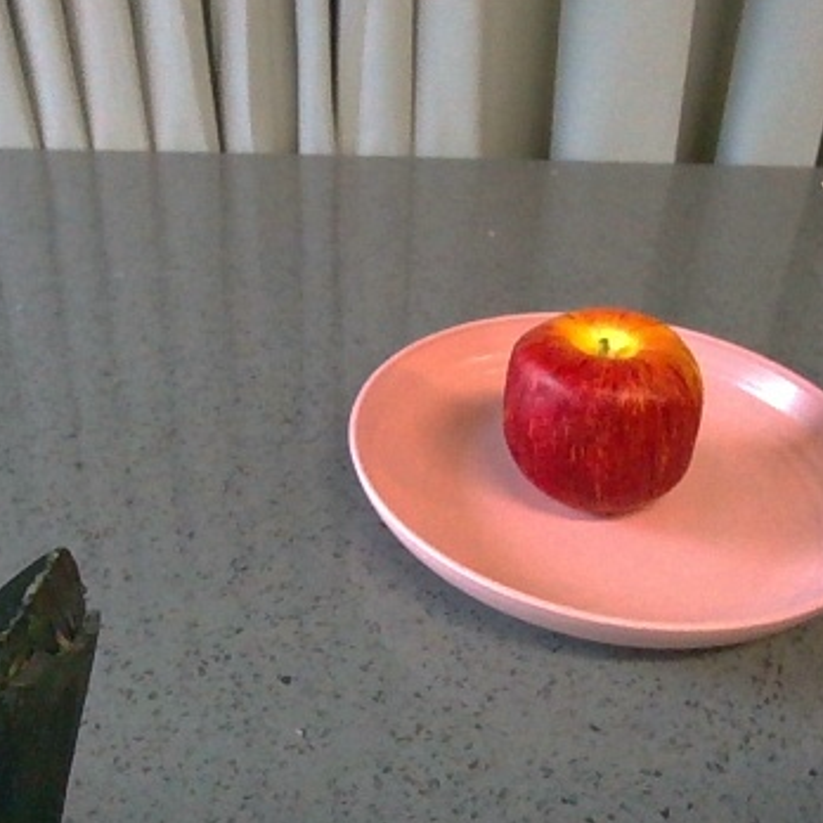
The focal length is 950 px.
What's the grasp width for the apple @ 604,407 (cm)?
6.6 cm

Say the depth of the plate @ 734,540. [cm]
32.9 cm

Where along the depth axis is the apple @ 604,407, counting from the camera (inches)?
11.9 in

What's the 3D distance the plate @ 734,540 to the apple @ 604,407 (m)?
0.075 m

